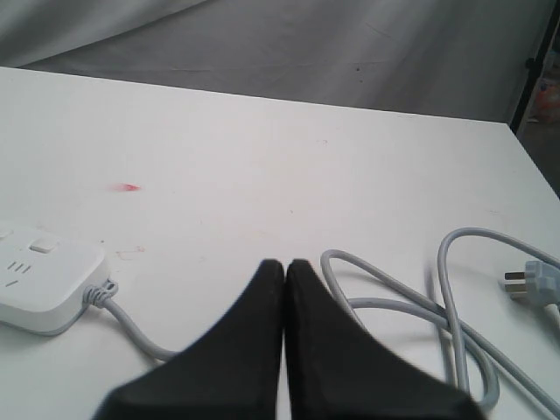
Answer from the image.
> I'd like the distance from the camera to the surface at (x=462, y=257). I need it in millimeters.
404 mm
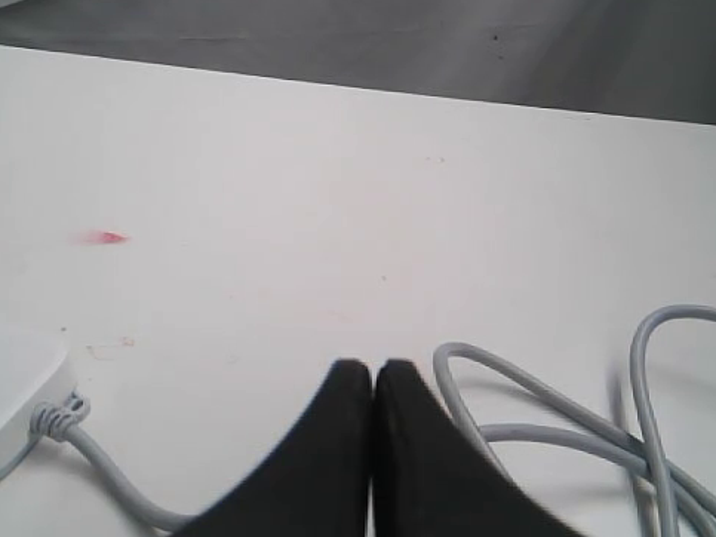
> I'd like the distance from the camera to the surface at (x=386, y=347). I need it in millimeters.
393 mm
